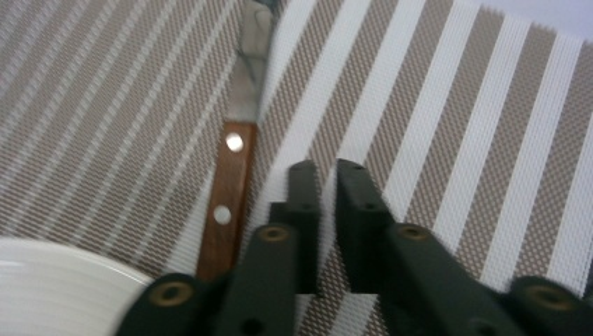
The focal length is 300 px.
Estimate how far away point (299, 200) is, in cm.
8.0
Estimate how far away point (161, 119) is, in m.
0.127
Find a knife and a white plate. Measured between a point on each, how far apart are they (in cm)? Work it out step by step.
Knife: at (223, 227), depth ≈ 10.3 cm
White plate: at (69, 290), depth ≈ 8.6 cm
Gap across the image ≈ 4.3 cm
Depth gap = 10.3 − 8.6 = 1.7 cm
Total distance = √(gap across the image² + depth gap²) = √(4.3² + 1.7²) = 4.6 cm
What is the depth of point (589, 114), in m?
0.125
